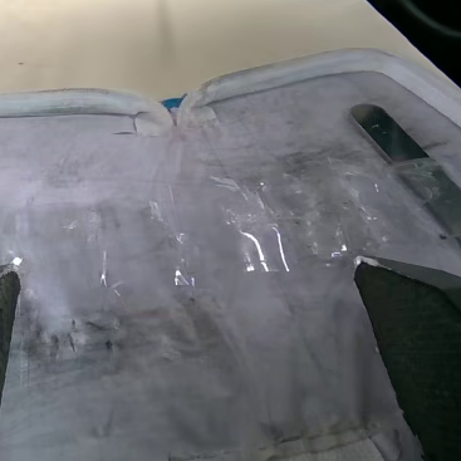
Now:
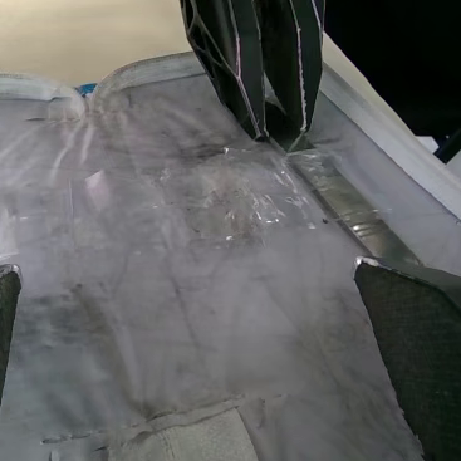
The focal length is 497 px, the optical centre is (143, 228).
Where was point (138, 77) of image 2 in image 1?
[223, 90]
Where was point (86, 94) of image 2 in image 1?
[171, 109]
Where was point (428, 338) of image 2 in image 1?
on the gripper
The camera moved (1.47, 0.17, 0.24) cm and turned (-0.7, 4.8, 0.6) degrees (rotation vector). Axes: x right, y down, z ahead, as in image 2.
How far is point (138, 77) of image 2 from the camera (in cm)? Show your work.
Same point in image 1: (223, 90)
Lens distortion: small
Corrected for the turn = (223, 90) rotated by (0.7, -4.8, -0.6) degrees = (179, 84)
Parallax in x = 179 - 138 = 41 px
Pixels from centre = 179 - 143 = 36 px
Depth = (focal length · move right - pixels from centre · move ahead) / parallax = (497 · 1.47 - 36 · 0.24) / 41 = (730.59 - 8.64) / 41 = 721.95 / 41 = 17.6 cm
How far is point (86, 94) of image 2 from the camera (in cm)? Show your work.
Same point in image 1: (171, 109)
Lens distortion: small
Corrected for the turn = (171, 109) rotated by (0.7, -4.8, -0.6) degrees = (128, 103)
Parallax in x = 128 - 86 = 42 px
Pixels from centre = 128 - 143 = -15 px
Depth = (focal length · move right - pixels from centre · move ahead) / parallax = (497 · 1.47 - (-15) · 0.24) / 42 = (730.59 - (-3.6)) / 42 = 734.19 / 42 = 17.5 cm
